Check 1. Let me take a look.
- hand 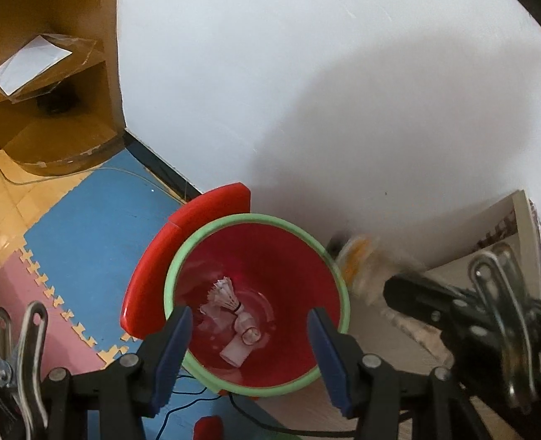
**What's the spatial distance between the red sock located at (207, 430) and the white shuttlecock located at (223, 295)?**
About 47.5 cm.

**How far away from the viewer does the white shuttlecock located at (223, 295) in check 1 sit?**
About 51.3 cm.

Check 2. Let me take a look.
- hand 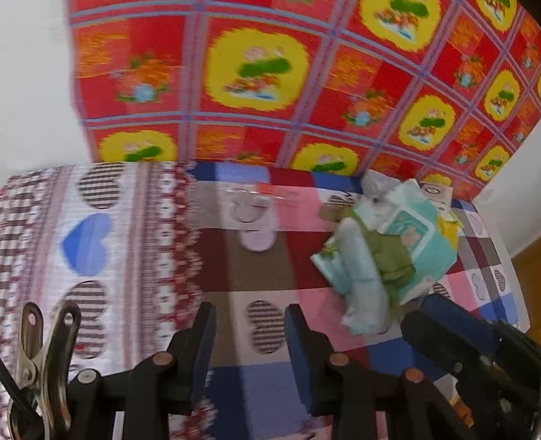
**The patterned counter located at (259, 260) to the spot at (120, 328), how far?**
About 17.5 cm.

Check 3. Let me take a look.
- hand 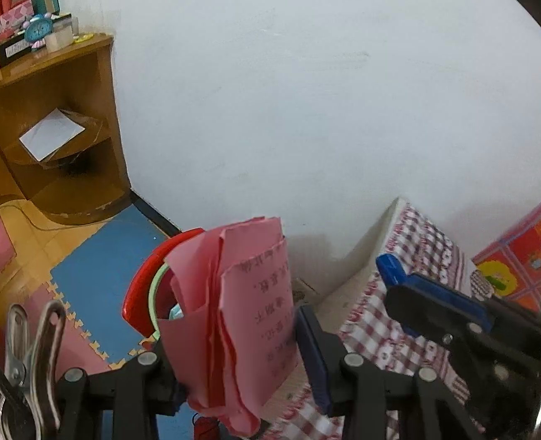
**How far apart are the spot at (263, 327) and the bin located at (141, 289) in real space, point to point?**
About 47.6 cm.

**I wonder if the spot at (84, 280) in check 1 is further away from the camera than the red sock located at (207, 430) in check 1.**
Yes.

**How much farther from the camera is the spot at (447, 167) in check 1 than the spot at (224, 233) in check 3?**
21.8 cm.

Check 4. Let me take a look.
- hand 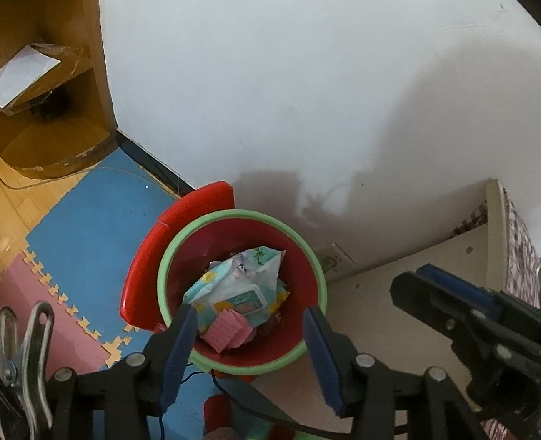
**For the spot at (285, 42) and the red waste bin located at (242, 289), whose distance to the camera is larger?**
The red waste bin located at (242, 289).

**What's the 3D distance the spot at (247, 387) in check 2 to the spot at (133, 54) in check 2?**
About 37.0 cm.

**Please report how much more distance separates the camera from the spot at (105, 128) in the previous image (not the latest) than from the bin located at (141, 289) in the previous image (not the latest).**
About 26.1 cm.

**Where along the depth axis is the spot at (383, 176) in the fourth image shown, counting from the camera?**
About 38.9 cm.

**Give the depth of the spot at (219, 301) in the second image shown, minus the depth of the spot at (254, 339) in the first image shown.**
-23.8 cm.

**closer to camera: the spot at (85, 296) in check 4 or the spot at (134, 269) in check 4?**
The spot at (134, 269) in check 4.

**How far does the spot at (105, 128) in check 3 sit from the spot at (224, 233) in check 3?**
About 92.4 cm.

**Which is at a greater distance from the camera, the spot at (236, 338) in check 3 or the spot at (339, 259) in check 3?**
The spot at (339, 259) in check 3.

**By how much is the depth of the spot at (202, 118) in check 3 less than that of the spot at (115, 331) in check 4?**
11.9 cm.

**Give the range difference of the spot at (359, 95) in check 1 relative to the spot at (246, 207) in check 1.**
About -11.1 cm.

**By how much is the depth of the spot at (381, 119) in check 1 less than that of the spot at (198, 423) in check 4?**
31.6 cm.

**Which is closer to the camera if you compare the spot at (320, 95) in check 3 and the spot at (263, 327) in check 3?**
The spot at (263, 327) in check 3.

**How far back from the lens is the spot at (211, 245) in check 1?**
About 38.2 cm.

